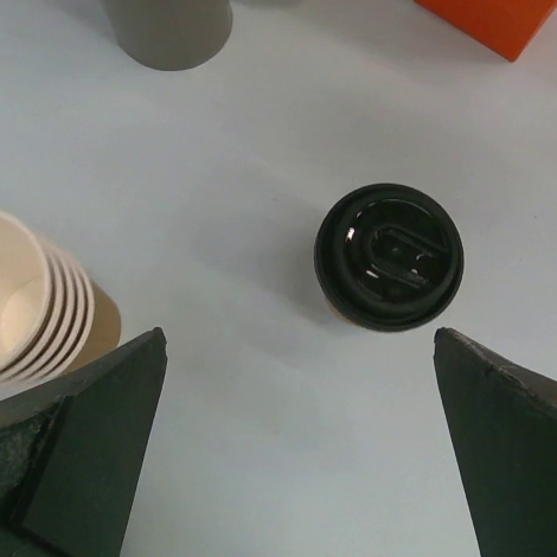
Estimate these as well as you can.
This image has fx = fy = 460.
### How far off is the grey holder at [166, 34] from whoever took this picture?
36.1 cm

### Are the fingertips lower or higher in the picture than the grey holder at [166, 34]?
Lower

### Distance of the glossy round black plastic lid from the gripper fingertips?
12.7 cm

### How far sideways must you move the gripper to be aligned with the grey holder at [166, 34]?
Left 10.5 cm

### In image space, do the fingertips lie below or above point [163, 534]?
Above

